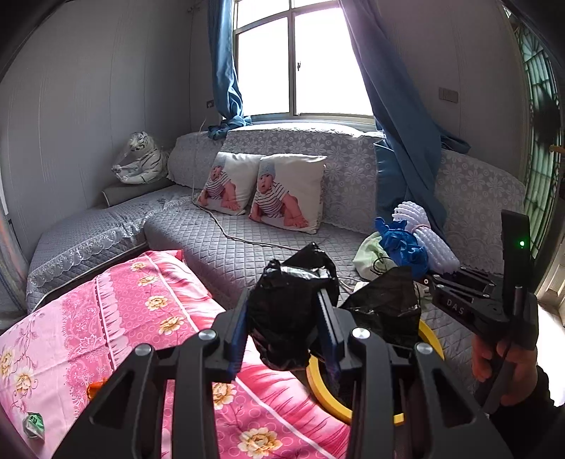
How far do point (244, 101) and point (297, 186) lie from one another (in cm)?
135.4

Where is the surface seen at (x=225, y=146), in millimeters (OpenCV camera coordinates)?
(-422, -690, 1454)

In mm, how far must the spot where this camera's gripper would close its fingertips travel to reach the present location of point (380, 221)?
195

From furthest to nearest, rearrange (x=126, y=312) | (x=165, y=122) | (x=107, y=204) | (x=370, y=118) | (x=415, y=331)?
(x=165, y=122) → (x=107, y=204) → (x=370, y=118) → (x=126, y=312) → (x=415, y=331)

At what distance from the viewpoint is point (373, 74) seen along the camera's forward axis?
703 mm

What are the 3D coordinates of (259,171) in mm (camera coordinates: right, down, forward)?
(-126, -373, 1141)

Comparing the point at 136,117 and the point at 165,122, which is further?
the point at 165,122

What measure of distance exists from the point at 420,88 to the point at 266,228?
1208mm

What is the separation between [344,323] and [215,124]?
7.205 feet

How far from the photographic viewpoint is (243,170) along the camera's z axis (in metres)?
1.194

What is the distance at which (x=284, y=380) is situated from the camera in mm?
296

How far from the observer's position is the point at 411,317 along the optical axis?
0.392 ft

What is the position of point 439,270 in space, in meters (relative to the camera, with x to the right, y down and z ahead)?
(0.171, 0.033, 0.191)

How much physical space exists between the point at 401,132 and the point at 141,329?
105.6cm

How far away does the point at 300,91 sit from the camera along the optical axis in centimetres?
144.7

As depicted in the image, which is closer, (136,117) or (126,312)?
(126,312)

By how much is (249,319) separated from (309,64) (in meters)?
1.880

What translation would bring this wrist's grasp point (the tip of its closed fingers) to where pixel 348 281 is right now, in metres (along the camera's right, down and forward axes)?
(0.205, 0.096, 0.524)

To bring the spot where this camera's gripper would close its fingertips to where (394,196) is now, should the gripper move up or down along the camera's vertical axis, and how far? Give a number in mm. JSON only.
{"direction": "up", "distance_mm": 216}

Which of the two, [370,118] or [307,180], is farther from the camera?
[370,118]

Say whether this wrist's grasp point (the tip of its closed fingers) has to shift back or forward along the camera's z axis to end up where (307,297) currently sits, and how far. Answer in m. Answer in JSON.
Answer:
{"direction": "back", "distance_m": 0.023}

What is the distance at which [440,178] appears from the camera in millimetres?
750

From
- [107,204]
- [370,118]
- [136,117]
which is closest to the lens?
[370,118]

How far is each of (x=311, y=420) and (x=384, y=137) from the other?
3.606ft

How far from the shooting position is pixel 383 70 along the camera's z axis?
683mm

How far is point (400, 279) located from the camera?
0.439 feet

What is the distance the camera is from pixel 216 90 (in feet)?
4.711
